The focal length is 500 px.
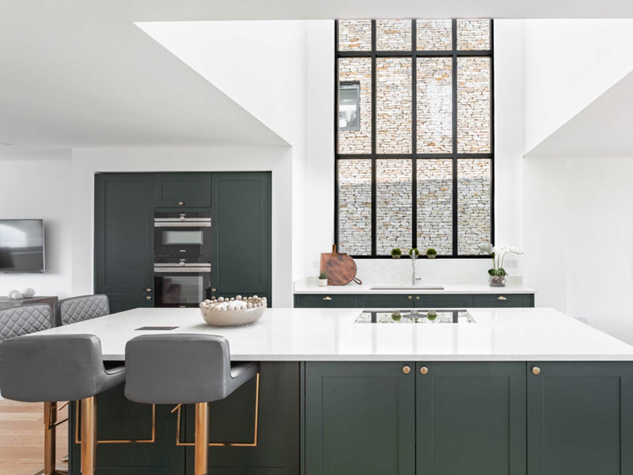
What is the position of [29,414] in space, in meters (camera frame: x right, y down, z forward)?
(-2.35, 1.45, 4.07)

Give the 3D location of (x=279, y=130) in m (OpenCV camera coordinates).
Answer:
(-0.33, -0.95, 4.43)

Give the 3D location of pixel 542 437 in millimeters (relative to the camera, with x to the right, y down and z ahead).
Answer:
(1050, 927, 2309)

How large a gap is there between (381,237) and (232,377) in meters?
3.96

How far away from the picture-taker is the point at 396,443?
235 cm

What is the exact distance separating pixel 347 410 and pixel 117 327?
150cm

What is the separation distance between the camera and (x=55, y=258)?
563cm

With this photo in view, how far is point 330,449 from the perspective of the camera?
237 centimetres

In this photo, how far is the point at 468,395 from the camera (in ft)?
7.66

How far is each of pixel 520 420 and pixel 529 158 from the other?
12.5 feet

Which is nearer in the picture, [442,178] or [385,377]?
[385,377]

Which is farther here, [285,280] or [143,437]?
[285,280]

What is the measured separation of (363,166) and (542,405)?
4008 millimetres

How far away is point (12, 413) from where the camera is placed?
161 inches

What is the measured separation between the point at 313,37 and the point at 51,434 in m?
4.92

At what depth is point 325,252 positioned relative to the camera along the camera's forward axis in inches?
230

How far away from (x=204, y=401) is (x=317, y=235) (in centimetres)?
386

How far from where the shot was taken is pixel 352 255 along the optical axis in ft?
19.3

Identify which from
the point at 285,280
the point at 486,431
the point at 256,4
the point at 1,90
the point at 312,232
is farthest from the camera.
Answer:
the point at 312,232

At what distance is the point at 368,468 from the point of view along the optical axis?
7.72 ft

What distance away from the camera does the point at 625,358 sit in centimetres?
226

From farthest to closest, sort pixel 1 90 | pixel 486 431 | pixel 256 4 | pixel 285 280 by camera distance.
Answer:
pixel 285 280 > pixel 1 90 > pixel 486 431 > pixel 256 4

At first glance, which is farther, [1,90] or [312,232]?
[312,232]
